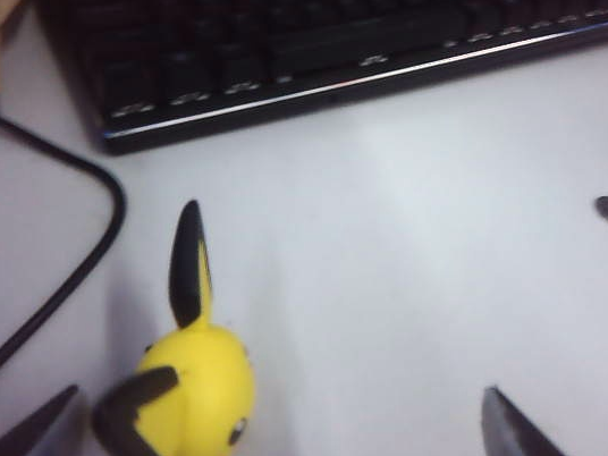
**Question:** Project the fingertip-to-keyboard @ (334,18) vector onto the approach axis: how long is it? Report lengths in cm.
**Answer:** 19.2

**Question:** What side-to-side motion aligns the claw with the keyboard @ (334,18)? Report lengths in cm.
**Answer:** right by 0.8

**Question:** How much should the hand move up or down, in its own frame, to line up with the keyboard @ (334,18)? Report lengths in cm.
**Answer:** up by 3.1

